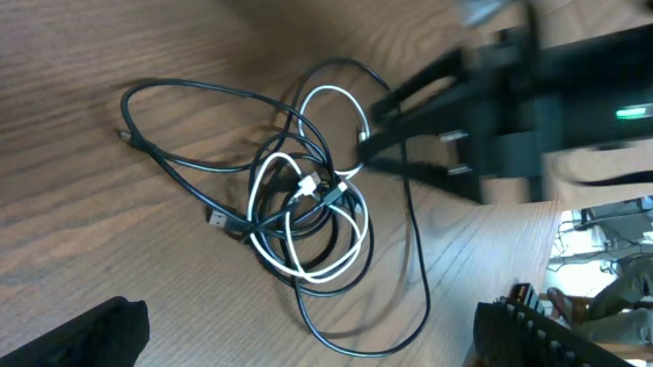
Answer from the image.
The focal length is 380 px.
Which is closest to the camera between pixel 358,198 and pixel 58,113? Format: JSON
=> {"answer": "pixel 58,113"}
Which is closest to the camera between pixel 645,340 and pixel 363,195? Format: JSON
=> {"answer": "pixel 363,195"}
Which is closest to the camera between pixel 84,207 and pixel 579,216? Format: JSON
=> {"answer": "pixel 84,207"}
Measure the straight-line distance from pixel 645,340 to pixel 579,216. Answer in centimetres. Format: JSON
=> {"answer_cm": 224.2}
